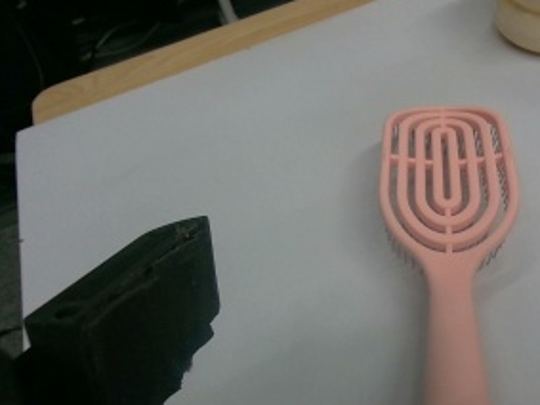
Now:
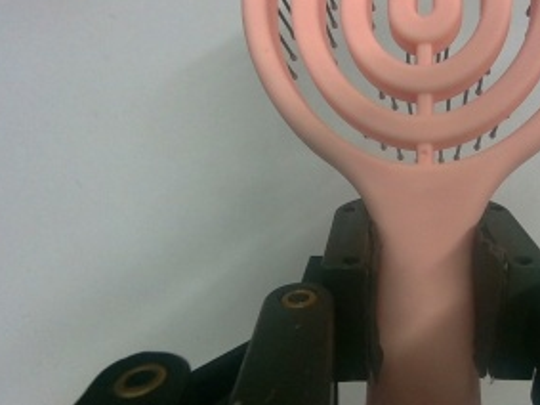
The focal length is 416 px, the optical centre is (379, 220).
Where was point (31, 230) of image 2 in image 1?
[176, 206]
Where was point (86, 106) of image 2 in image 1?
[230, 134]
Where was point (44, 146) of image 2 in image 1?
[195, 156]
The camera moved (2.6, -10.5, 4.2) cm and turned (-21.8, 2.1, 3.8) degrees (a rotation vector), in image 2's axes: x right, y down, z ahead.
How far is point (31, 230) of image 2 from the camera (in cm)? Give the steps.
Match in image 1: (176, 206)
Lens distortion: small
Corrected for the turn = (176, 206) rotated by (21.8, -2.1, -3.8) degrees = (132, 52)
Shift in y = 52 − 230 = -178 px
Pixels from centre = 52 − 220 = -168 px
Depth = (focal length × move down − pixels from centre × move ahead) / shift = (416 × (-10.5) − (-168) × 4.2) / (-178) = (-4368 − (-705.6)) / (-178) = -3662.4 / (-178) = 20.6 cm
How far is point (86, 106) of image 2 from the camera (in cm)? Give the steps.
Match in image 1: (230, 134)
Lens distortion: small
Corrected for the turn = (230, 134) rotated by (21.8, -2.1, -3.8) degrees = (173, -44)
Shift in y = -44 − 106 = -150 px
Pixels from centre = -44 − 220 = -264 px
Depth = (focal length × move down − pixels from centre × move ahead) / shift = (416 × (-10.5) − (-264) × 4.2) / (-150) = (-4368 − (-1108.8)) / (-150) = -3259.2 / (-150) = 21.7 cm
